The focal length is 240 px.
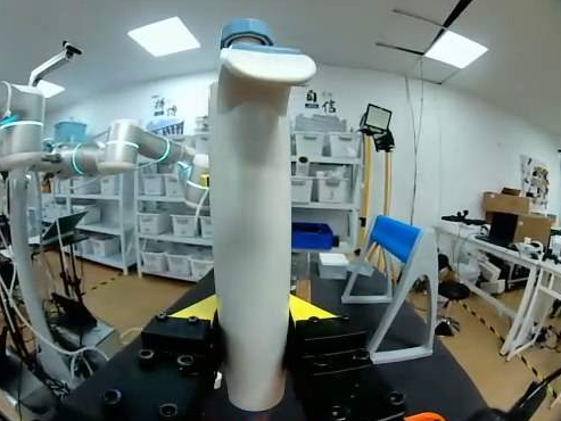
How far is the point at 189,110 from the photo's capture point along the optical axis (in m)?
2.72

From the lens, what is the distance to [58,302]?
2.667ft

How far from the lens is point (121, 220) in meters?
2.30

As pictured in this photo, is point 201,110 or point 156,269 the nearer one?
point 156,269

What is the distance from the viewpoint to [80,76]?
207.8 cm

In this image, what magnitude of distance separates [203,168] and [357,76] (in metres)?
2.68

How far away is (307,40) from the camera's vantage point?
2041 mm

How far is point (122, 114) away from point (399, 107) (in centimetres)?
383.3

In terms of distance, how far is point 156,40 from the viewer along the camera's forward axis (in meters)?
1.77

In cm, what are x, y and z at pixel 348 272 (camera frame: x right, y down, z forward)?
(27.6, 24.5, 91.2)

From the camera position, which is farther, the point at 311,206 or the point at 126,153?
the point at 311,206

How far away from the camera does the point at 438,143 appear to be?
2.53 meters

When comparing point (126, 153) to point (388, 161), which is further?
point (388, 161)

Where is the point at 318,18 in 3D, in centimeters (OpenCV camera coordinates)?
(39.5, -172.7, 164.9)

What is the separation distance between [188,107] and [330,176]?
201.7cm

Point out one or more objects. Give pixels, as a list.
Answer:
- pipette (252,226)

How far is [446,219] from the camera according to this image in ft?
7.08

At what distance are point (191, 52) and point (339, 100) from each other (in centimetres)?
183.4
